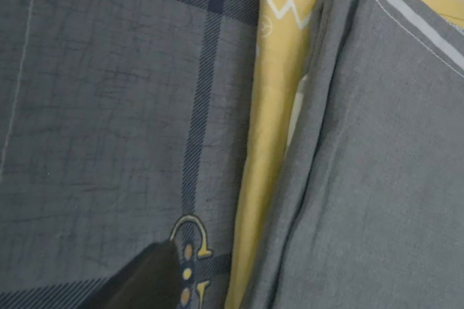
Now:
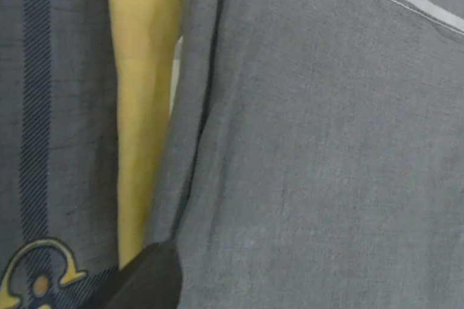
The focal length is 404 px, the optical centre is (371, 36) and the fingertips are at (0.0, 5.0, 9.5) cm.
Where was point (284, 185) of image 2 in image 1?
[366, 211]
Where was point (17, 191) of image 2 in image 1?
[181, 173]
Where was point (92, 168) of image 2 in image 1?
[225, 167]
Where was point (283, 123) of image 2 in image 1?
[370, 159]
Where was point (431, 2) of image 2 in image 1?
out of view
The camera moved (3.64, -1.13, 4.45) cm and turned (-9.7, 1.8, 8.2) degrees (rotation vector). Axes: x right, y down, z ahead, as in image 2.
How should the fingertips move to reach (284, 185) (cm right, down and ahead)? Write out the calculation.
Same point in image 1: (366, 211)
Lens distortion: small
With the camera's turn undone = (366, 211) rotated by (9.7, -1.8, -8.2) degrees = (373, 135)
Shift in x = 373 - 284 = 89 px
Pixels from centre = 373 - 371 = 2 px
Depth = (focal length * move right - pixels from centre * move ahead) / shift = (404 * 3.64 - 2 * 4.45) / 89 = (1470.56 - 8.9) / 89 = 1461.66 / 89 = 16.4 cm
Right of the camera ≈ -3.5 cm
Down from the camera ≈ 5.7 cm
From the fingertips = (right, down, depth) - fingertips = (-3.5, 5.7, 16.4) - (0.0, 5.0, 9.5) = (-3.5, 0.7, 6.9) cm
If I closed now, would that point be between the fingertips? no
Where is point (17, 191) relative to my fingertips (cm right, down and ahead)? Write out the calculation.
Same point in image 1: (181, 173)
Lens distortion: small
With the camera's turn undone = (181, 173) rotated by (9.7, -1.8, -8.2) degrees = (191, 127)
Shift in x = 191 - 17 = 174 px
Pixels from centre = 191 - 371 = -180 px
Depth = (focal length * move right - pixels from centre * move ahead) / shift = (404 * 3.64 - (-180) * 4.45) / 174 = (1470.56 - (-801)) / 174 = 2271.56 / 174 = 13.1 cm
Right of the camera ≈ -11.5 cm
Down from the camera ≈ 4.7 cm
From the fingertips = (right, down, depth) - fingertips = (-11.5, 4.7, 13.1) - (0.0, 5.0, 9.5) = (-11.5, -0.3, 3.6) cm
If I closed now, would that point be between the fingertips? no
